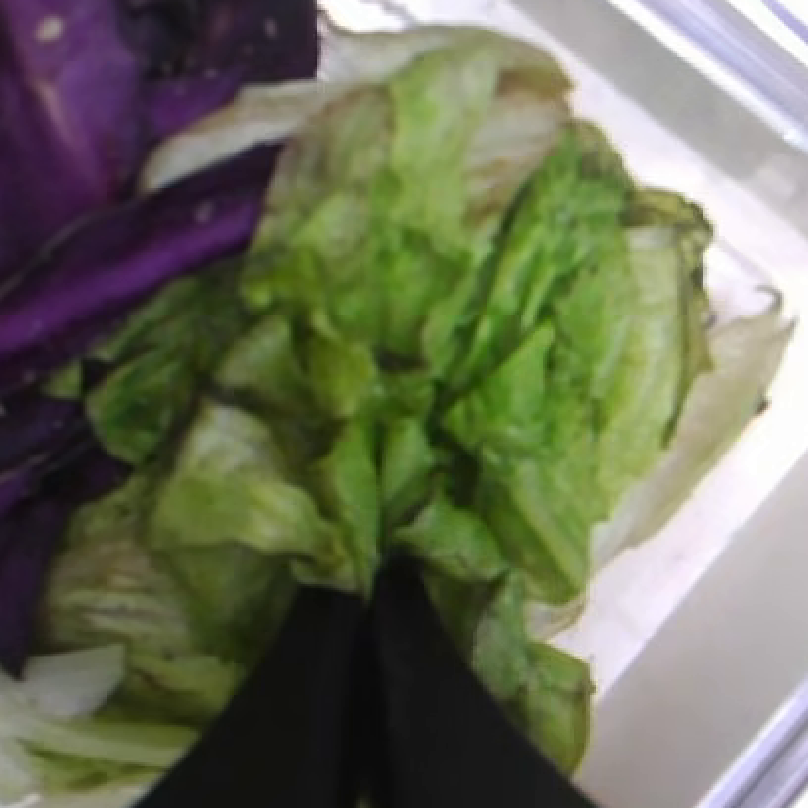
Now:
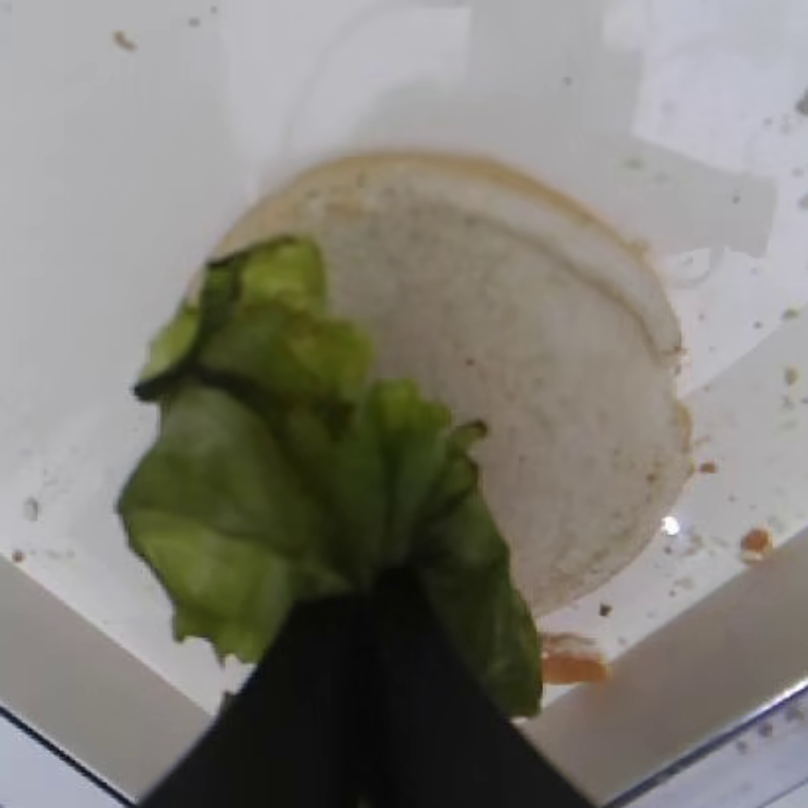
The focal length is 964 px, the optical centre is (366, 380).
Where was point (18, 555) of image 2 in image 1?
out of view
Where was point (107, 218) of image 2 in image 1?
out of view
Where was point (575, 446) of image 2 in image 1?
out of view
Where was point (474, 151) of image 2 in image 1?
out of view
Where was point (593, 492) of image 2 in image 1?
out of view
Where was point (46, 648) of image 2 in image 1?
out of view
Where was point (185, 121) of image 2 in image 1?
out of view
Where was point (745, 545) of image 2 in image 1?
out of view
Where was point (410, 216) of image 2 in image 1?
out of view
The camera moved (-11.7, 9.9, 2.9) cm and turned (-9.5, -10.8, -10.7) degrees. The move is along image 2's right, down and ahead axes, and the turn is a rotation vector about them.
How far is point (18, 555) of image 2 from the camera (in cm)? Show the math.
Same point in image 1: out of view, so can't triangulate
Depth by eye ≈ 21.2 cm
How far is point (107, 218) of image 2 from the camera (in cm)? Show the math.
Same point in image 1: out of view, so can't triangulate
Depth by eye ≈ 17.6 cm
